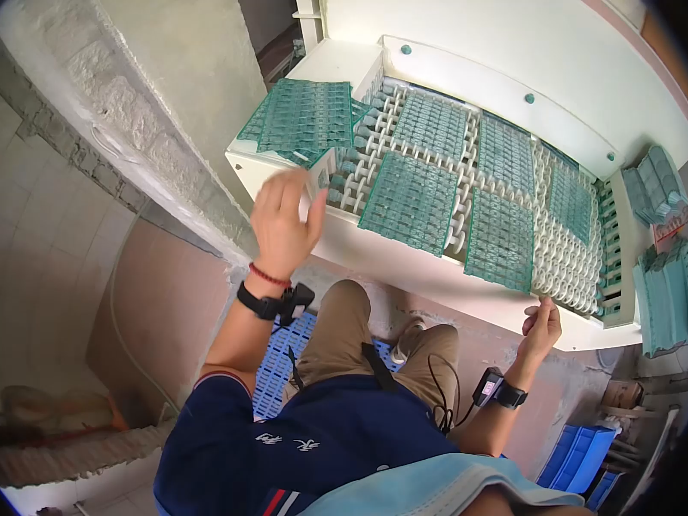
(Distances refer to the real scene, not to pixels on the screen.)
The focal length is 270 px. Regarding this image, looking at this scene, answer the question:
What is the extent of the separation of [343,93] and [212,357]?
0.479m

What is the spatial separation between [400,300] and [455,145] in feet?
3.074

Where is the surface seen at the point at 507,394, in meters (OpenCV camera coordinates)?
(0.277, 0.227, 0.334)

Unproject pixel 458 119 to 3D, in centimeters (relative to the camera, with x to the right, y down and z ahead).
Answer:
(26.7, -30.9, 50.1)

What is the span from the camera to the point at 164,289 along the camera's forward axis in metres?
1.398

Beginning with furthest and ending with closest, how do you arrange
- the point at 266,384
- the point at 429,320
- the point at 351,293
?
1. the point at 429,320
2. the point at 351,293
3. the point at 266,384

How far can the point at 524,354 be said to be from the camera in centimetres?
33.8

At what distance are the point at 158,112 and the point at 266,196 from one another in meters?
0.403

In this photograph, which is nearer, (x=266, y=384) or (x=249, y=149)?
(x=249, y=149)

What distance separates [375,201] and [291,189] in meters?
0.190

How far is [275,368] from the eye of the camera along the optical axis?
0.607 meters

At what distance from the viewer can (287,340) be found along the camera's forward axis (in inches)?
24.63

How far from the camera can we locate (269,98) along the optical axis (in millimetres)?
397

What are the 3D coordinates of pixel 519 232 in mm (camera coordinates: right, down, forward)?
(333, -44, 417)

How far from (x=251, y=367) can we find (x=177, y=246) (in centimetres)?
141.9

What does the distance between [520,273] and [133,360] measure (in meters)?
1.903

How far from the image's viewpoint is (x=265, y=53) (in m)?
1.921

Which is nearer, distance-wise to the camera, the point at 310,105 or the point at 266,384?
the point at 310,105

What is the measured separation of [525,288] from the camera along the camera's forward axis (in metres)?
0.386

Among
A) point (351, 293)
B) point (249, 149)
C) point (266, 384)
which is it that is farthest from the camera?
point (351, 293)

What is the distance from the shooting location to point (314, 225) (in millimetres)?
315

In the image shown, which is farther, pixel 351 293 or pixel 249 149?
pixel 351 293

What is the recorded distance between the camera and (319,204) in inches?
12.38
